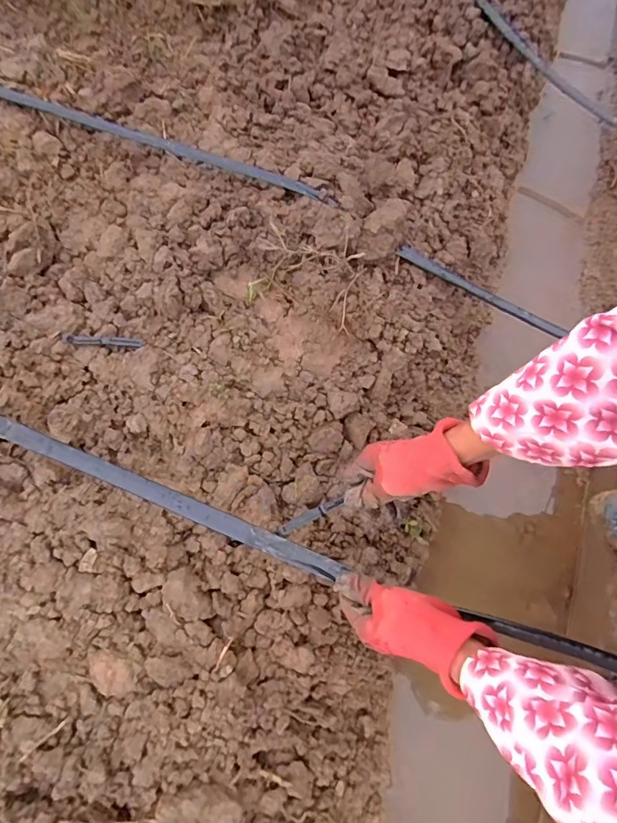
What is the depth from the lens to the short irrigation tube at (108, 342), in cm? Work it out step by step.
Edge pixels: (63, 339), (145, 344)
Real span parallel to the image plane: about 11.1 cm
Span in pixels = sqrt((145 - 63)^2 + (344 - 339)^2) = 82 px
Focal length: about 450 px
Depth = focal length * real span / span in pixels = 450 * 11.1 / 82 = 60.9 cm
